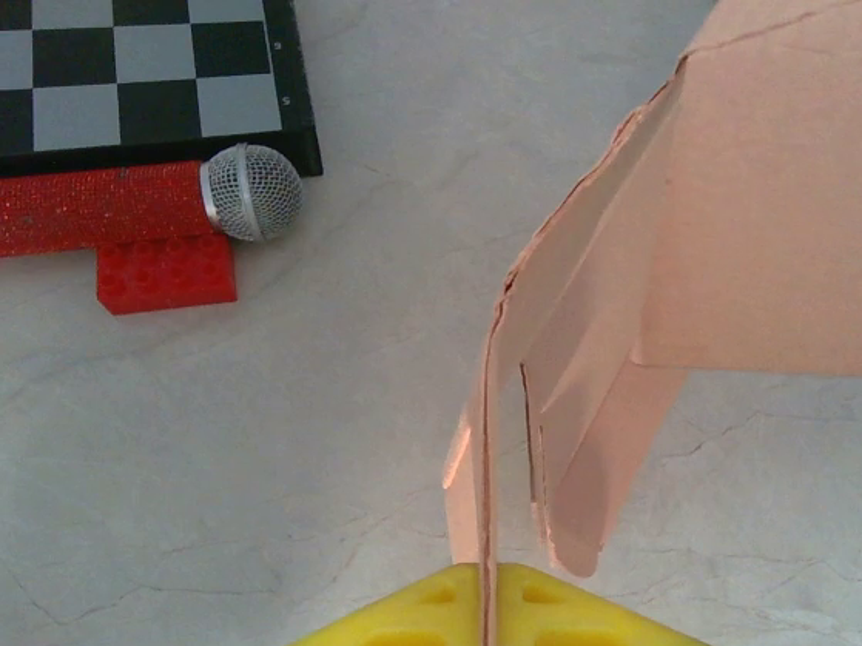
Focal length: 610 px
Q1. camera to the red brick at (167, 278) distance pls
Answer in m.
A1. 0.308 metres

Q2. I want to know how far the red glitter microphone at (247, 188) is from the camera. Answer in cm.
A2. 30.0 centimetres

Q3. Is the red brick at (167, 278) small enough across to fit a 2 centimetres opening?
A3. no

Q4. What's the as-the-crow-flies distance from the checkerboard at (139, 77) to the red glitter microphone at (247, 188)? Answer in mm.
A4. 97 millimetres

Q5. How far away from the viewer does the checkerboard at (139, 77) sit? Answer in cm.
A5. 32.2 centimetres

